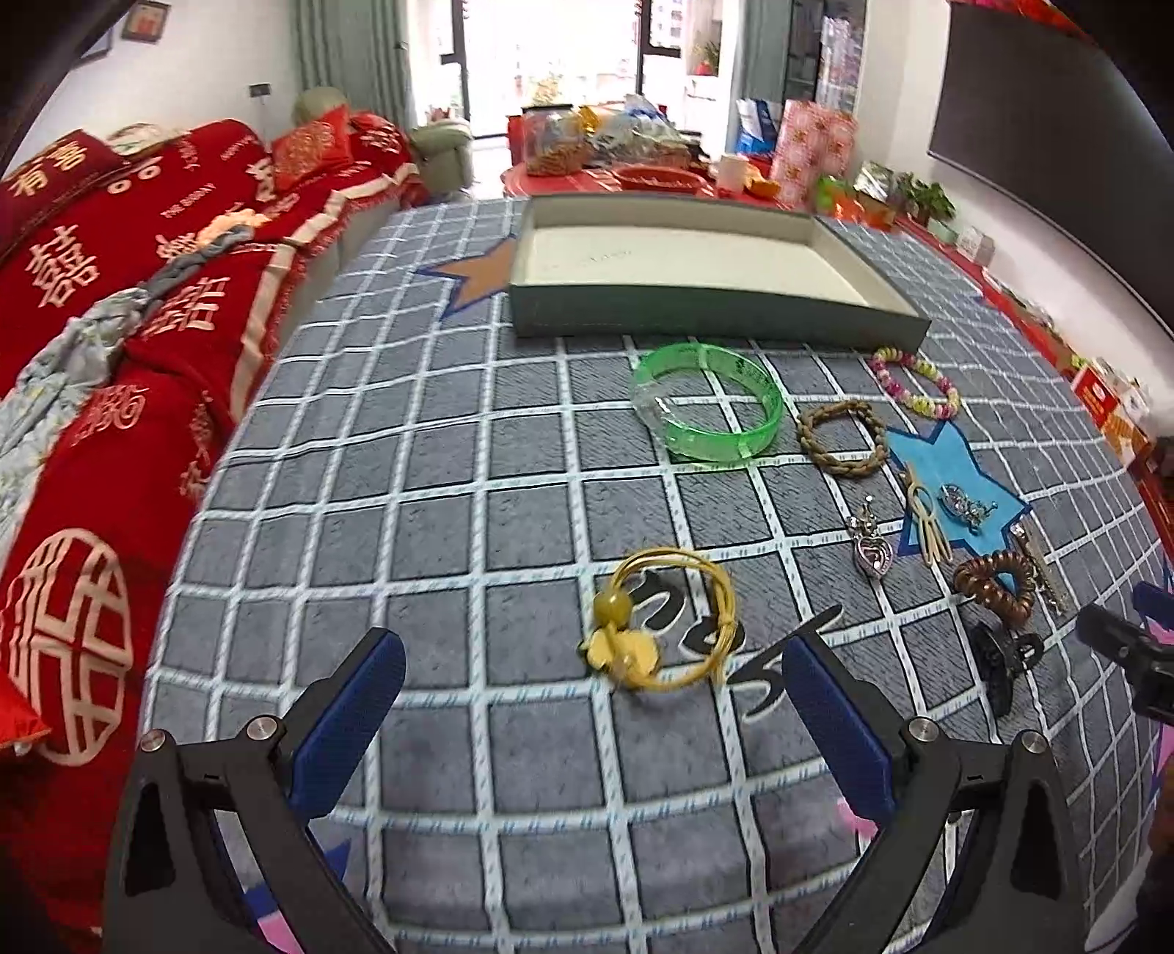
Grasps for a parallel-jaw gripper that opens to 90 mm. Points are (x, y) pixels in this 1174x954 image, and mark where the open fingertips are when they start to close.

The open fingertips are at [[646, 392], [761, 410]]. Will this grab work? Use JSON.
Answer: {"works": false, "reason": "too_narrow"}

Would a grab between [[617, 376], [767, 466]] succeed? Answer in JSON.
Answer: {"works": true}

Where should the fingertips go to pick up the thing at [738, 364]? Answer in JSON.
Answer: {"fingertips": [[618, 379], [791, 424]]}

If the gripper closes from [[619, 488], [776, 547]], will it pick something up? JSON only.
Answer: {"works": false, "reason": "misses"}

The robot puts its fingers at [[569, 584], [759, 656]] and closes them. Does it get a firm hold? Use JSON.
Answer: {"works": true}

